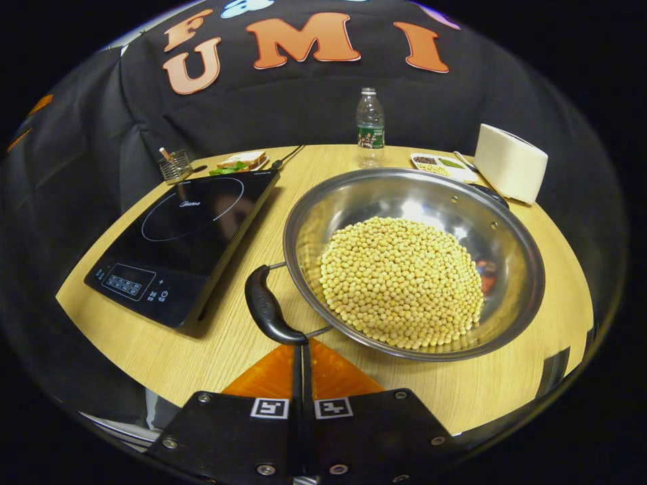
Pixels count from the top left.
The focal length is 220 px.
**Question:** At which pixel can you see the silver steel pot, and how far away, in centimeters?
**Answer:** (414,202), 30.0 cm

**Question:** how far away is the spot at (271,397) from the camera in this shot
I need it in centimeters.
**Answer:** 7.2

**Question:** How far is it from the spot at (390,177) over to the spot at (327,177)? I need it in centimeters.
**Answer:** 20.0

